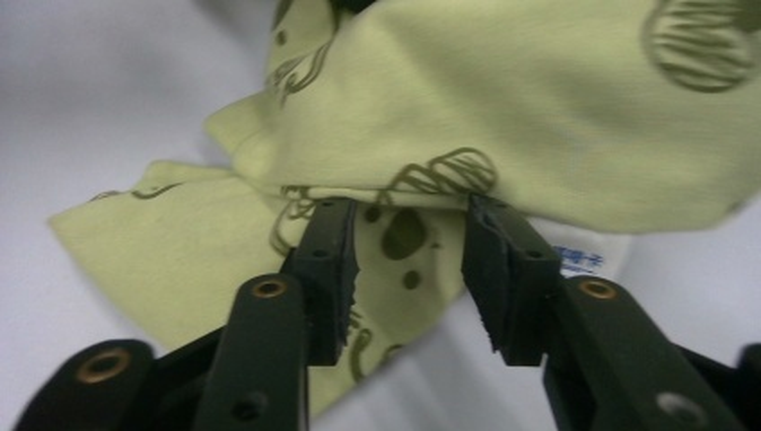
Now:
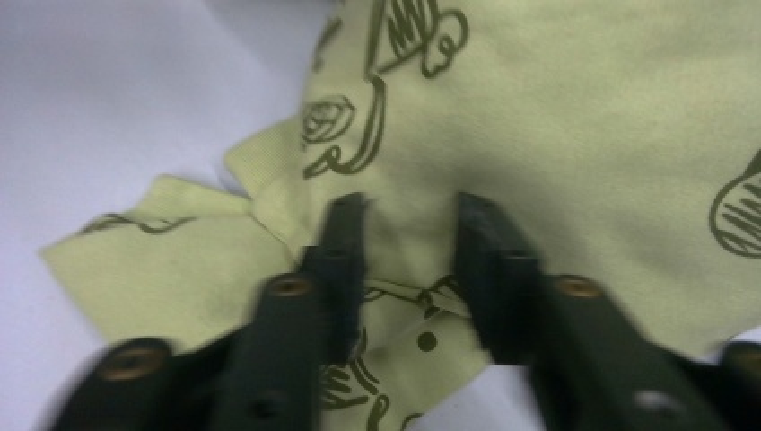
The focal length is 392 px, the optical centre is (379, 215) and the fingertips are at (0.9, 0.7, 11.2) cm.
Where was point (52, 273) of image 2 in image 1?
[57, 237]
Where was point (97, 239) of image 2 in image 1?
[95, 207]
